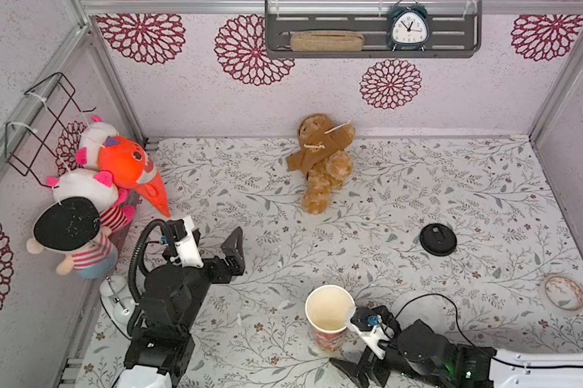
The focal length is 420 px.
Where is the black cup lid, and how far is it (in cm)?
(437, 239), 100.7 cm
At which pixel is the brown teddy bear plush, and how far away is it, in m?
(322, 152), 1.091 m
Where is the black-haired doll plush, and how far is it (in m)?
(75, 227), 0.784 m
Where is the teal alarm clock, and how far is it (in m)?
(409, 28), 0.916 m
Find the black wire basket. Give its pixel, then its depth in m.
(32, 142), 0.768 m
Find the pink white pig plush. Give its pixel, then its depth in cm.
(85, 180), 85.8 cm
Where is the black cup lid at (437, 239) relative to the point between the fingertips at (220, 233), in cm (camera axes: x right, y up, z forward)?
47.8, -4.2, 20.1
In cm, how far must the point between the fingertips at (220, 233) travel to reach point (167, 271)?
19.0
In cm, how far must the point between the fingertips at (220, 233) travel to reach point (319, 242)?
28.9
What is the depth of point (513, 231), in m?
1.04
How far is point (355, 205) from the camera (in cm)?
109.4
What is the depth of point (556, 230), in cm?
103.9
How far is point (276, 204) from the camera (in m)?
1.09
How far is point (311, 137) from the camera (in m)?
1.12
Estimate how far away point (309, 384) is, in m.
0.81
